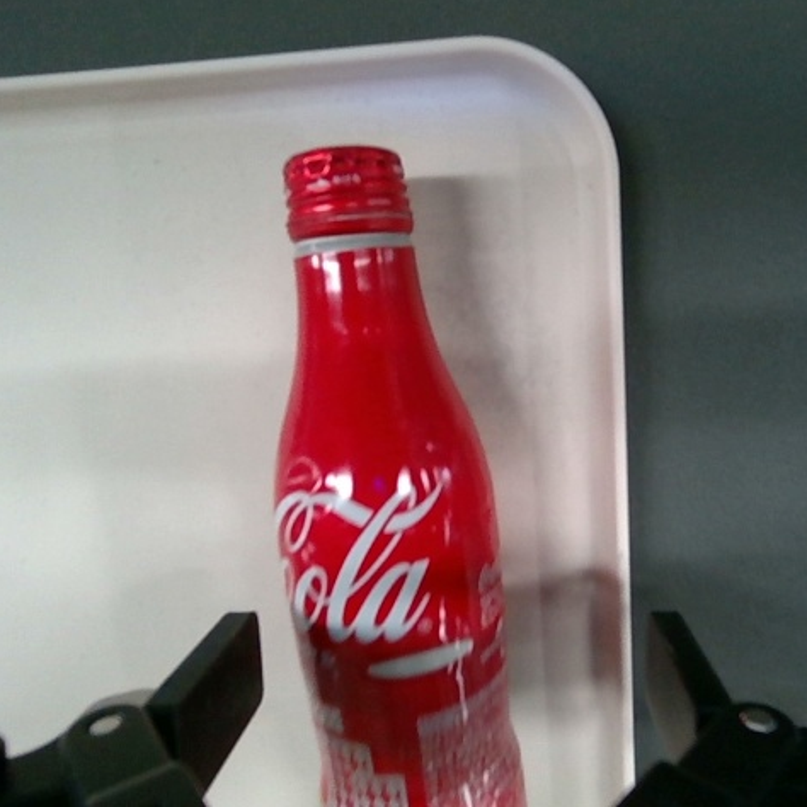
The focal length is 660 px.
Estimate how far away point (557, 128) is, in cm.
17.4
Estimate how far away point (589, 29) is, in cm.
17.3
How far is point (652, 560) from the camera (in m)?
0.192
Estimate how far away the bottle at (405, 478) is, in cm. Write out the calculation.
Real span: about 4.8 cm
Endpoints: (274, 493), (488, 470)
Span in pixels = sqrt((488 - 274)^2 + (493 - 470)^2) = 215 px
Depth = focal length * real span / span in pixels = 660 * 4.8 / 215 = 14.7 cm
